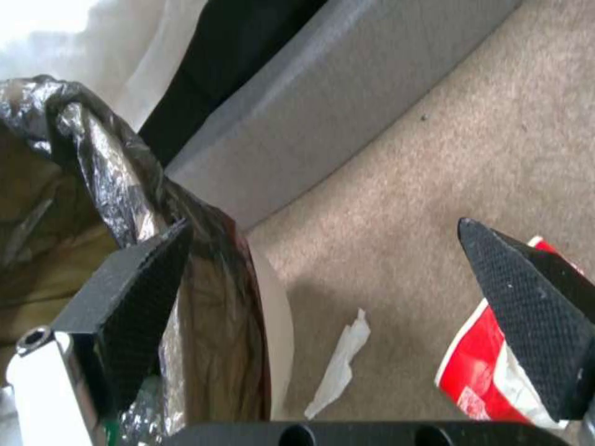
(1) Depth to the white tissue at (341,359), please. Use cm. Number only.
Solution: 43.4
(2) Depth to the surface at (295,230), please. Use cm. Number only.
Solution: 55.6
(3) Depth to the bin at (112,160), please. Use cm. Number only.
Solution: 13.2
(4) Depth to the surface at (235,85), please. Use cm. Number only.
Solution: 39.3
